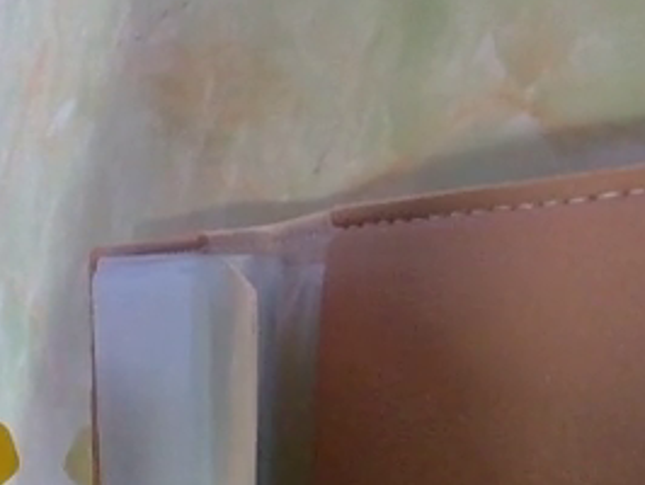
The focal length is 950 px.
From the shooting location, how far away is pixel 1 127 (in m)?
0.361

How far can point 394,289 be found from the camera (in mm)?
104

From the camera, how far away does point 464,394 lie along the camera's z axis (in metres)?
0.093

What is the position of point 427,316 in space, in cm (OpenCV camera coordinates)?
(1.1, 0.8, 9.8)

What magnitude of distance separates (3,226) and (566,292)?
0.957 ft

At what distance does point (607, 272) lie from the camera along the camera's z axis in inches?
3.11

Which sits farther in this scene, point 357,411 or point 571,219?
point 357,411

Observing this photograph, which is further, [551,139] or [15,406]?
[15,406]

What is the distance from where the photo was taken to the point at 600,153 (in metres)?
0.095

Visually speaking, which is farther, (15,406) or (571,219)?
(15,406)

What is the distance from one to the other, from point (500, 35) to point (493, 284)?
0.034 metres

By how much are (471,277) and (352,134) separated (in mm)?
47

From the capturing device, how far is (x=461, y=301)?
9.4 cm

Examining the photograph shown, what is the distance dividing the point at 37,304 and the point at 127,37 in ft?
0.305

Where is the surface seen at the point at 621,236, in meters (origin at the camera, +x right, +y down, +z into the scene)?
(0.024, 0.000, 0.078)

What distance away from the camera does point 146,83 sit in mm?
214

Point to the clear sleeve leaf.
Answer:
[175,447]

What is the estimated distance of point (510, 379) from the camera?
0.087 m
